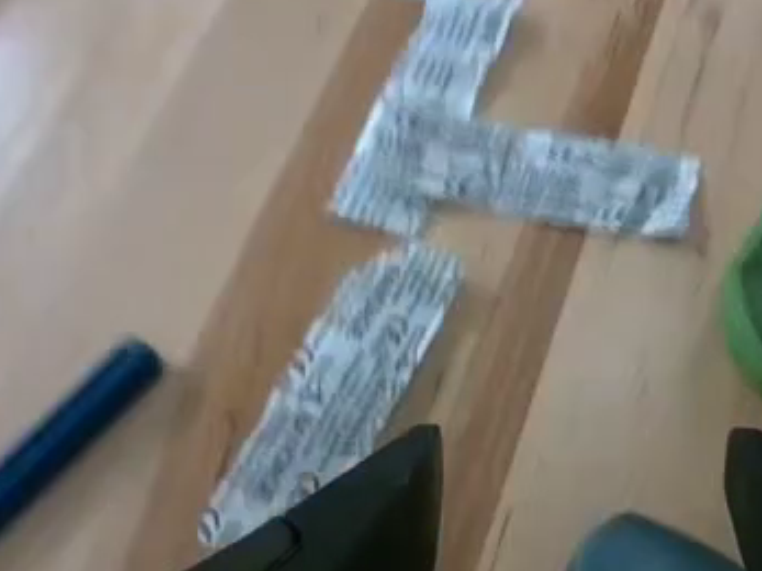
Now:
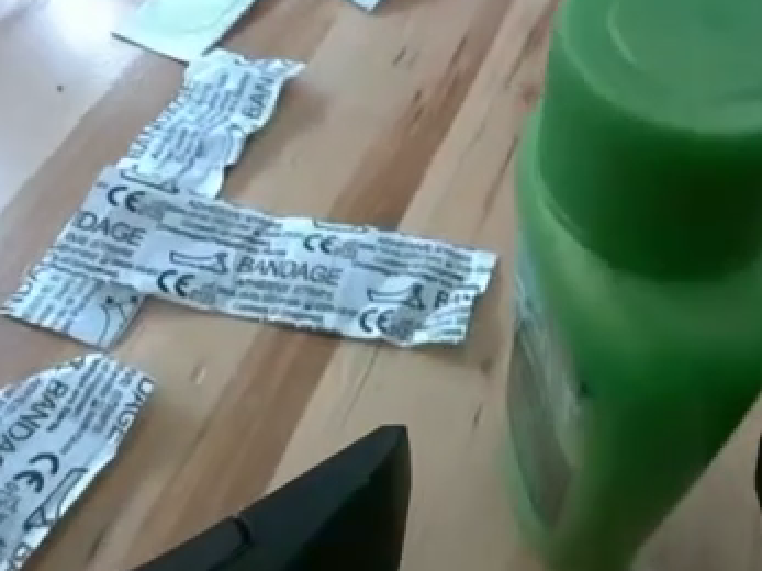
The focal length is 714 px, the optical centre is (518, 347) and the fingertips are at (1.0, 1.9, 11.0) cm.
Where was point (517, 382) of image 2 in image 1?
out of view
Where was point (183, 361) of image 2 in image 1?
[473, 246]
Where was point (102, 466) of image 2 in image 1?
[436, 327]
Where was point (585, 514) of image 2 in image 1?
out of view
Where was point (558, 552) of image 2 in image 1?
out of view
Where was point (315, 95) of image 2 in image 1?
[531, 20]
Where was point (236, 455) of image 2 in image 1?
[525, 318]
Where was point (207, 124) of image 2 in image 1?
[452, 51]
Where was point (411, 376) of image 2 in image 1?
[646, 257]
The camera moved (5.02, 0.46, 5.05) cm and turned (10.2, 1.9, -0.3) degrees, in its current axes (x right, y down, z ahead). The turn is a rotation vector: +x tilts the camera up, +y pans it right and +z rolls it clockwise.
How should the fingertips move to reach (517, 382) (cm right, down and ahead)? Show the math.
Match in image 1: out of view, so can't triangulate
Depth ≈ 9.6 cm
Right of the camera = (x − centre x) × depth ÷ focal length = (517 − 518) × 9.6 ÷ 714 = 0.0 cm
Down from the camera = (y − centre y) × depth ÷ focal length = (382 − 347) × 9.6 ÷ 714 = 0.5 cm
From the fingertips = (right, down, depth) − fingertips = (0.0, 0.5, 9.6) − (1.0, 1.9, 11.0) = (-1.0, -1.4, -1.4) cm
Is that point where the fingertips would close? maybe
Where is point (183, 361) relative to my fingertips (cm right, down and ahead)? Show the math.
Match in image 1: (473, 246)
Lens distortion: small
With the camera's turn undone = (473, 246) rotated by (-10.2, -1.9, 0.3) degrees = (450, 373)
Disparity in x = 450 − 183 = 267 px
Pixels from centre = 450 − 518 = -68 px
Depth = (focal length × move right − pixels from centre × move ahead) ÷ disparity = (714 × 5.02 − (-68) × 5.05) ÷ 267 = (3584.28 − (-343.4)) ÷ 267 = 3927.68 ÷ 267 = 14.7 cm
Right of the camera = (x − centre x) × depth ÷ focal length = (183 − 518) × 14.7 ÷ 714 = -6.9 cm
Down from the camera = (y − centre y) × depth ÷ focal length = (361 − 347) × 14.7 ÷ 714 = 0.3 cm
From the fingertips = (right, down, depth) − fingertips = (-6.9, 0.3, 14.7) − (1.0, 1.9, 11.0) = (-7.9, -1.6, 3.7) cm
Is that point where the fingertips would close? no
